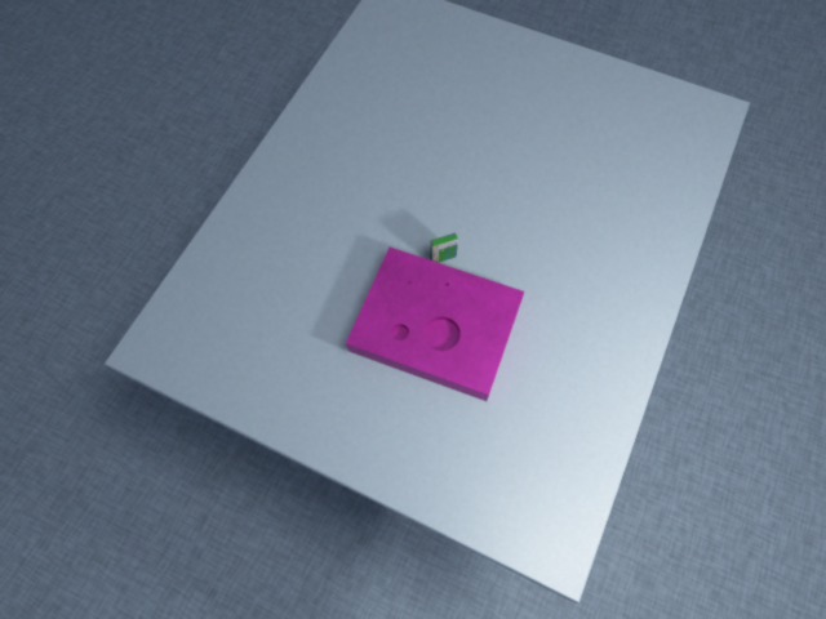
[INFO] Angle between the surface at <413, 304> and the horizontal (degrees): 0
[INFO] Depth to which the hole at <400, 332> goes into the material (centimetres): 1
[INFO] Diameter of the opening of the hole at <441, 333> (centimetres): 5
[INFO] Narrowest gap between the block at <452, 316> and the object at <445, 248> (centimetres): 1
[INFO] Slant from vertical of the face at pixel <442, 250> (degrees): 1
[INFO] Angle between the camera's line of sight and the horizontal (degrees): 67
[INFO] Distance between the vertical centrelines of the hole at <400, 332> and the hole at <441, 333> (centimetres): 6
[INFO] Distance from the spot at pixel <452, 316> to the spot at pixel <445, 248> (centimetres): 11
